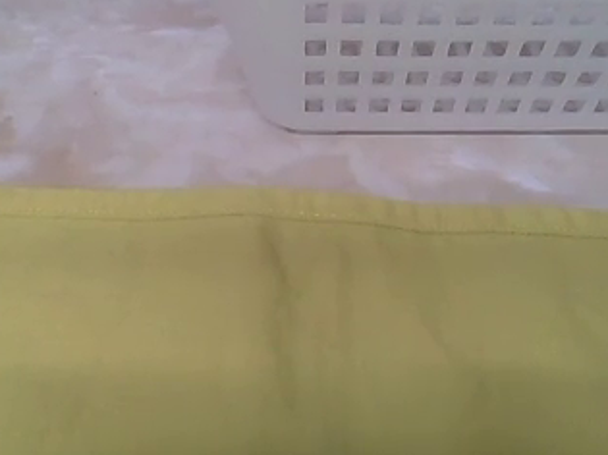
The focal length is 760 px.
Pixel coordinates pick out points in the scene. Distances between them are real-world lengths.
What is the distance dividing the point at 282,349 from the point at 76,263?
0.070m

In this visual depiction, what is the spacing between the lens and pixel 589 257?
0.232m

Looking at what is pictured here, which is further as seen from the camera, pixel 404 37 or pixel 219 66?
pixel 219 66

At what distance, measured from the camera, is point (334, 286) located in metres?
0.223

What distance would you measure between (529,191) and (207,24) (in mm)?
152

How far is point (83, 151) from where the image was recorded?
0.862 ft

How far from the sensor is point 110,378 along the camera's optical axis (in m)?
0.200

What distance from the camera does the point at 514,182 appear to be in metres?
0.254

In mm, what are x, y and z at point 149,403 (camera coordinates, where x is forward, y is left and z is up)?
(196, 40, -46)

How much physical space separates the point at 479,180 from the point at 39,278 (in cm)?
14.4

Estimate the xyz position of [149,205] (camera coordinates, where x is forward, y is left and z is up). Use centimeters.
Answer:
(24.4, 5.0, 0.7)

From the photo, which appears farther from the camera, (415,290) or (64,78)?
(64,78)

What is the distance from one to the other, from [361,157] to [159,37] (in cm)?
10.8

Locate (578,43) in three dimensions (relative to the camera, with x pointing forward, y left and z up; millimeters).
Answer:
(231, -83, 56)

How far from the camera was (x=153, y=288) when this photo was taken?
22.2 cm

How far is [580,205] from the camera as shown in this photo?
247 mm

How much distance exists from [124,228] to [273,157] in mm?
57

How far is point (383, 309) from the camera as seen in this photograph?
0.714 feet

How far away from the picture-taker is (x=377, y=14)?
0.214 meters

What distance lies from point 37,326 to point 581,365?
15.0 cm

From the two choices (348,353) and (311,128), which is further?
(311,128)
